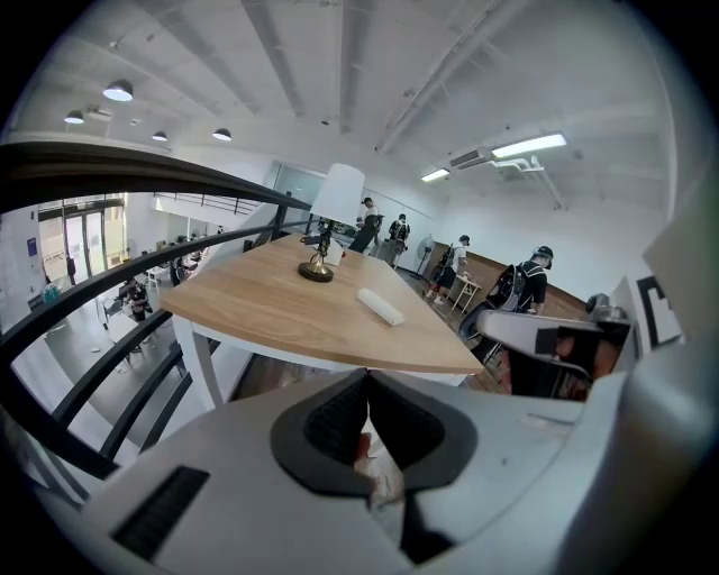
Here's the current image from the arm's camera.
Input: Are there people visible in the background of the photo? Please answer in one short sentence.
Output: Yes, several people are visible in the background.
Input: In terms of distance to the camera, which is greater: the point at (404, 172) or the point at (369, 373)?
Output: The point at (404, 172).
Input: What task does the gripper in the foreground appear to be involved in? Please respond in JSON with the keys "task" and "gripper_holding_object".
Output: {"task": "approaching a table that has items on it, possibly to manipulate one of them", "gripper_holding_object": false}
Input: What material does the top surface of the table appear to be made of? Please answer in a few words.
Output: Light-coloured wood or wood-effect laminate.
